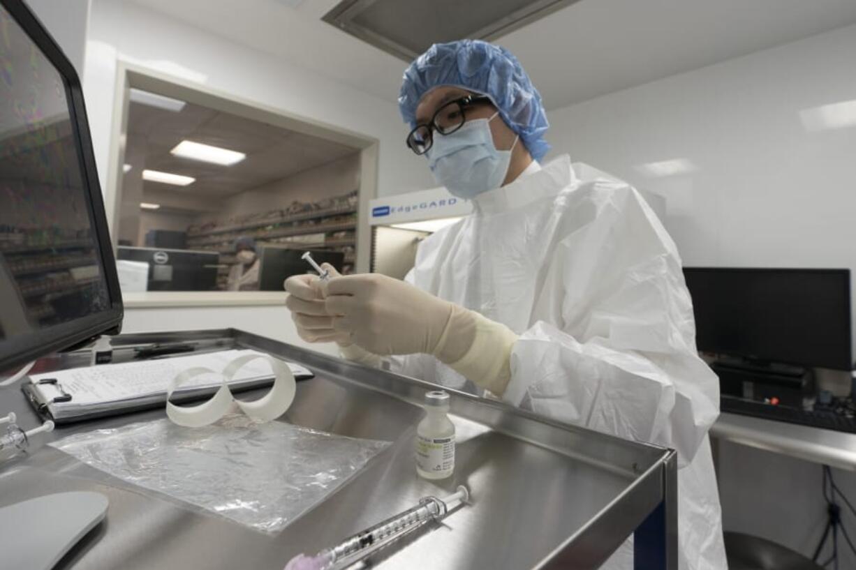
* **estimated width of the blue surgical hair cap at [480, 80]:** 9.1 in.
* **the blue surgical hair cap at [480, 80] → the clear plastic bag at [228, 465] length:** 25.7 in.
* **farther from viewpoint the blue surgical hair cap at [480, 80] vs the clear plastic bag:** The blue surgical hair cap.
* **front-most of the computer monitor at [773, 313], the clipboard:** The clipboard.
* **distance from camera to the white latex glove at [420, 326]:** 22.3 in.
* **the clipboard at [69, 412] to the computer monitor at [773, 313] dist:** 55.6 in.
